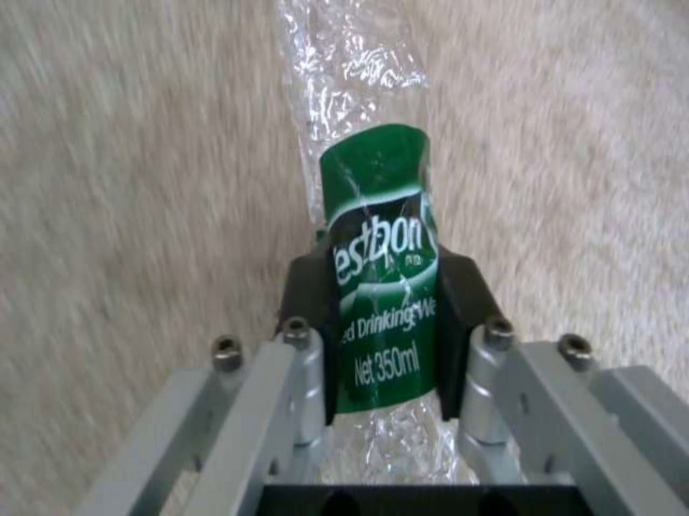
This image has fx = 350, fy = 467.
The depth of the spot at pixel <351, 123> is 12.3 cm.
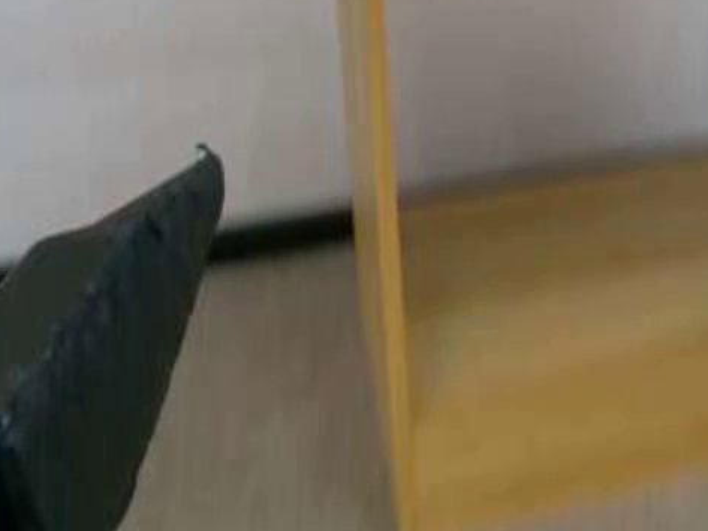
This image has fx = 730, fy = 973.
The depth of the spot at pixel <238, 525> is 70.3 cm.
